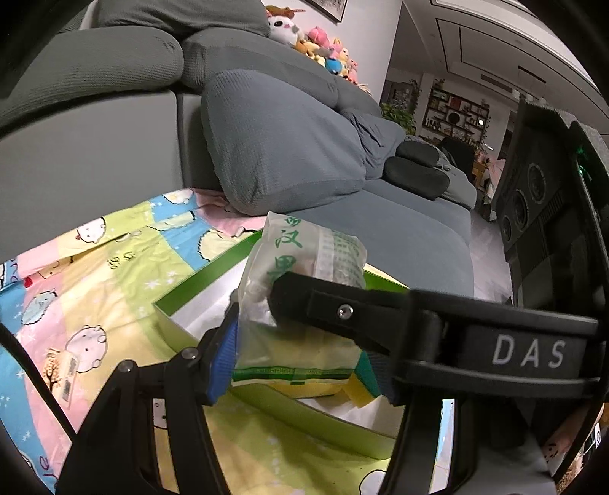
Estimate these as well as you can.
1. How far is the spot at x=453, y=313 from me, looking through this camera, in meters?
0.037m
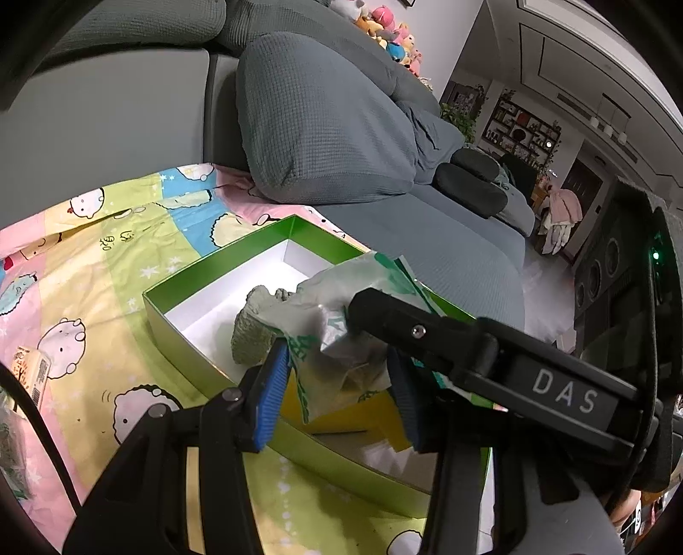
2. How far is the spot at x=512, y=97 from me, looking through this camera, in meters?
2.974m
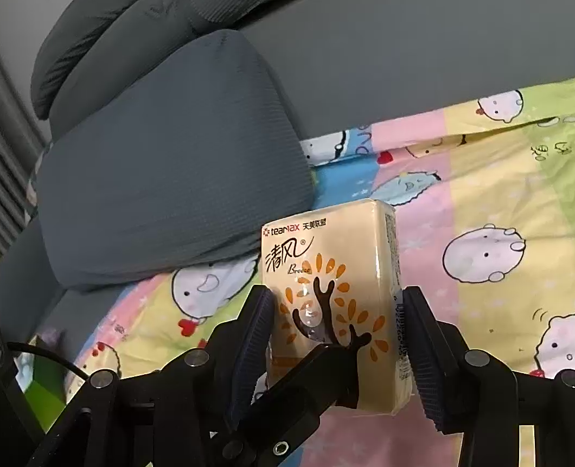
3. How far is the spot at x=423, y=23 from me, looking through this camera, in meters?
0.399m
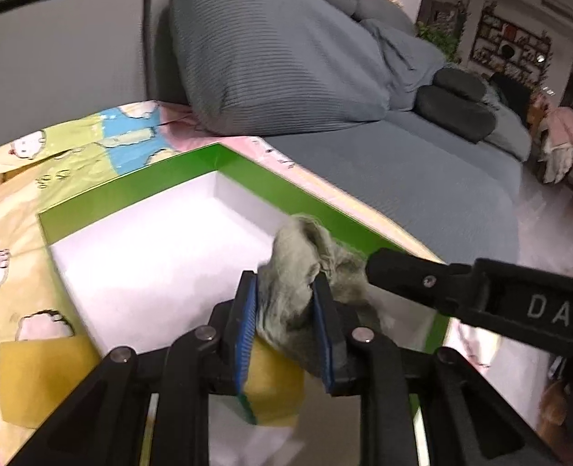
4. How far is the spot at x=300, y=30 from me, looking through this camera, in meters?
0.417m
